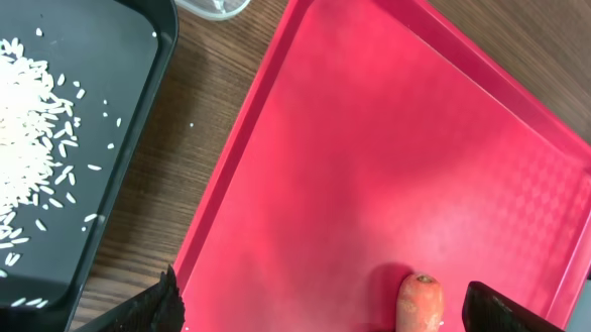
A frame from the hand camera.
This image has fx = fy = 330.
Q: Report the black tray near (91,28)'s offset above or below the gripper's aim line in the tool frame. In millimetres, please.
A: 70 mm up
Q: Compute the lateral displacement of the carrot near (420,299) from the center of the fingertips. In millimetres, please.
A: 72 mm right
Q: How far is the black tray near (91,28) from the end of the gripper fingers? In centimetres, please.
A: 17.3 cm
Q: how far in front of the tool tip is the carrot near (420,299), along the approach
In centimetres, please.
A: 11.0 cm
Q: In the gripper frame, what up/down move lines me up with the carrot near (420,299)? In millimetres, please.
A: 113 mm down
